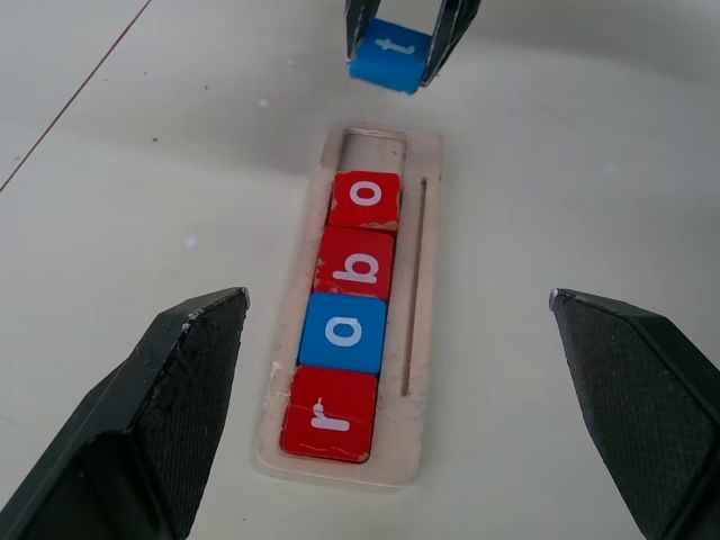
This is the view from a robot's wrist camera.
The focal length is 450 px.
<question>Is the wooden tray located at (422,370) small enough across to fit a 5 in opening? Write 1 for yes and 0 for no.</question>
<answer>1</answer>
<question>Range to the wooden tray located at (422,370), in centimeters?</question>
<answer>17.1</answer>
